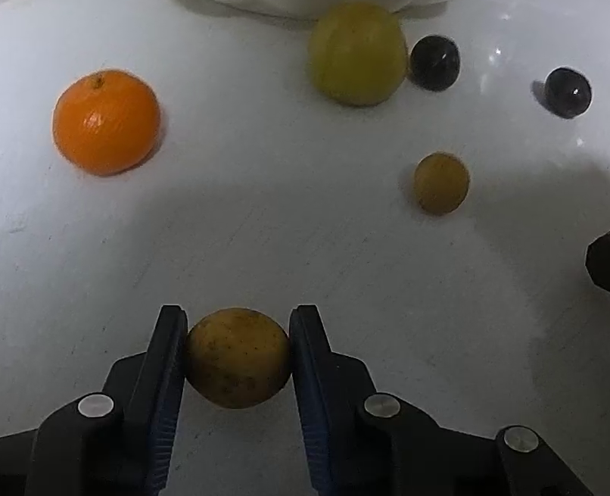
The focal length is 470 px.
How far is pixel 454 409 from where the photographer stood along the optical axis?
13.7 cm

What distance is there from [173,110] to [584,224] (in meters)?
0.20

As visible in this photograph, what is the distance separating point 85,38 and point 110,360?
0.689 feet

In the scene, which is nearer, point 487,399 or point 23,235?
point 487,399

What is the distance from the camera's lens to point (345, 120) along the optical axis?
0.21 m

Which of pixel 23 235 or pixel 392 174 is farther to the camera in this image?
pixel 392 174

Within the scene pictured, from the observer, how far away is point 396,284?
16.2 centimetres

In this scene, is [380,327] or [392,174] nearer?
[380,327]

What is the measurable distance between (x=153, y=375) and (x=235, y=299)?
0.07m

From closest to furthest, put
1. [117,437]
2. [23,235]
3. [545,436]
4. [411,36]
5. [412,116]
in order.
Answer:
1. [117,437]
2. [545,436]
3. [23,235]
4. [412,116]
5. [411,36]

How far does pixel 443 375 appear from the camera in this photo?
14.3 cm

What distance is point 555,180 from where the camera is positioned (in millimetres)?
196

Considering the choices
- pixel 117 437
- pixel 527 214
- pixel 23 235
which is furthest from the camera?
pixel 527 214

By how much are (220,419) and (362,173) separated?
0.365 feet

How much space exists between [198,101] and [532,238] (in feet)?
0.54

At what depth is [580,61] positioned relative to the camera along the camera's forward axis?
0.871 feet

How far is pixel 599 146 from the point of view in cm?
21.4

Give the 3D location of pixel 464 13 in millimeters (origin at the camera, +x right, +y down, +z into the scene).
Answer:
(118, -159, 285)

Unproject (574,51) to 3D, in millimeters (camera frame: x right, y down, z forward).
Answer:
(200, -132, 274)

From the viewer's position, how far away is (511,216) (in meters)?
0.18

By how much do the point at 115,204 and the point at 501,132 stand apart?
18.2cm

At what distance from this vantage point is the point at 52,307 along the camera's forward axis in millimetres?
145

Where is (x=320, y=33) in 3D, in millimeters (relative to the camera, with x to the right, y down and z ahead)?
(9, -95, 194)
